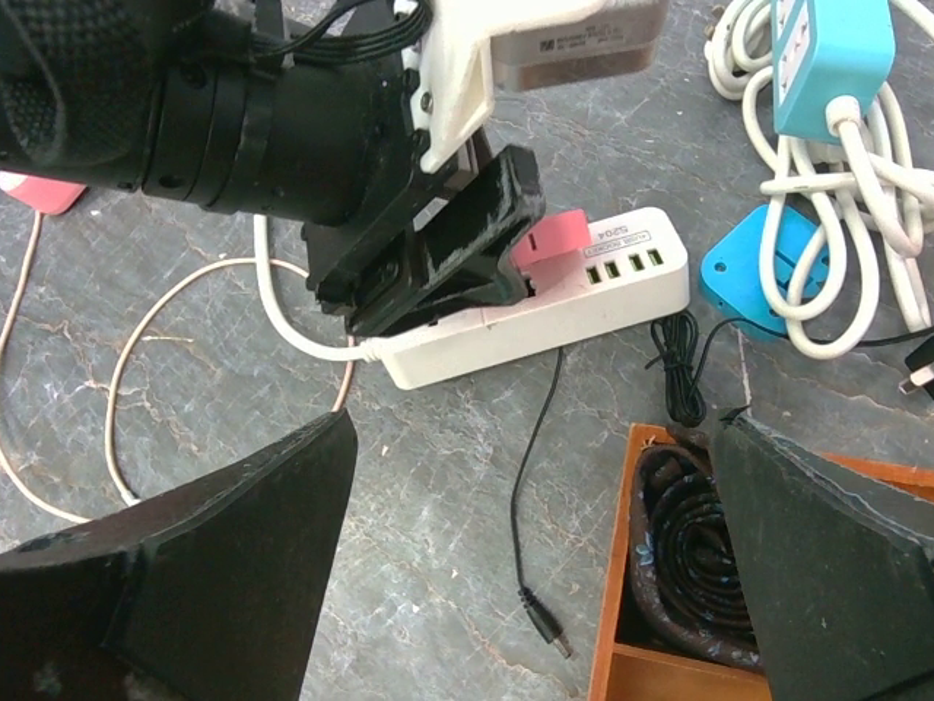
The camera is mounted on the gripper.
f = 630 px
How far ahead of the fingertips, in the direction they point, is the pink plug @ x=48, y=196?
about 24.7 cm

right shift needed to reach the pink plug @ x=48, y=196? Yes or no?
no

